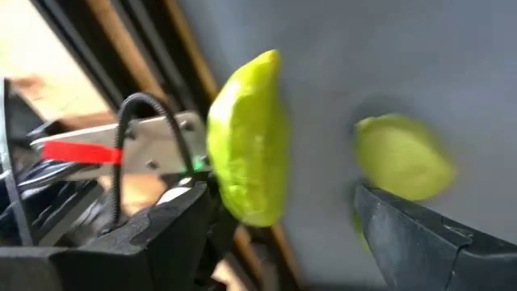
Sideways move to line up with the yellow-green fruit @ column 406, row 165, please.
7.5 centimetres right.
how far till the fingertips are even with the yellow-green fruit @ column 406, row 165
Approximately 4.3 centimetres.
